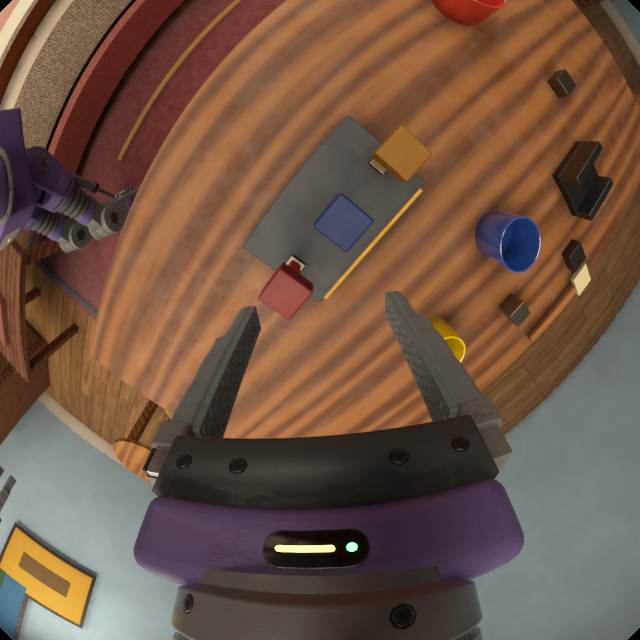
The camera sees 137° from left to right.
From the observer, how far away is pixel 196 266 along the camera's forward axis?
34.9 centimetres

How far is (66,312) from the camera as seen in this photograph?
1233 mm

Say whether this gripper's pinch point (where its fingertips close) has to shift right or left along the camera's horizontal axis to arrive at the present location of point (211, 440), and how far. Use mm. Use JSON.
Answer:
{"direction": "left", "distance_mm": 29}

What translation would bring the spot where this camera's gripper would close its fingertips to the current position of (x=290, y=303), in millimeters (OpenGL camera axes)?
(-27, 9, -67)

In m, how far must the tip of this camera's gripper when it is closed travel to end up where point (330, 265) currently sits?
0.161

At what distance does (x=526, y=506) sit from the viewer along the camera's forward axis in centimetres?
122.0

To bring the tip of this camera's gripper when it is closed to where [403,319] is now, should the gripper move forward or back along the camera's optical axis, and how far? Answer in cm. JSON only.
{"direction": "back", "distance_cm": 3.9}

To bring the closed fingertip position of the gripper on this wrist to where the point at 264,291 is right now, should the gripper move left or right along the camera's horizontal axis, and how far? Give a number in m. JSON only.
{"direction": "left", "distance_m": 0.049}

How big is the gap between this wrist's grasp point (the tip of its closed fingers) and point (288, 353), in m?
0.260

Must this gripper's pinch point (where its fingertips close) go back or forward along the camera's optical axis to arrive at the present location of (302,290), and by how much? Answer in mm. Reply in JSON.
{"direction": "forward", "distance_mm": 61}

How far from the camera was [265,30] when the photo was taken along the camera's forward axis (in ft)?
0.637

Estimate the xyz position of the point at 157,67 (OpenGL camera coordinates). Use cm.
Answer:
(-73.5, 114.2, -65.4)

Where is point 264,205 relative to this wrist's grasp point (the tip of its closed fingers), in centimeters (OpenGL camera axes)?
(-7.1, 13.9, -14.5)

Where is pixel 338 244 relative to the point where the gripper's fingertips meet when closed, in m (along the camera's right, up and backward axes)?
(0.014, 0.055, -0.043)

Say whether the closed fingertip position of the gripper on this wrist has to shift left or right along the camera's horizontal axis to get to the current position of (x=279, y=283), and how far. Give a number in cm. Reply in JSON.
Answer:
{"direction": "left", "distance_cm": 3.6}

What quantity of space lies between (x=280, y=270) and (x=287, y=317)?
44 millimetres

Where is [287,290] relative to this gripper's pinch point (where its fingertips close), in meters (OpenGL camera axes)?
(-0.029, 0.020, -0.061)

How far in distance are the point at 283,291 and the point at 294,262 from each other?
0.083m

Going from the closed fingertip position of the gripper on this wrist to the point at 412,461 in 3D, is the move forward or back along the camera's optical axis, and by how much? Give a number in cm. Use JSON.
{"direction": "back", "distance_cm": 11.8}
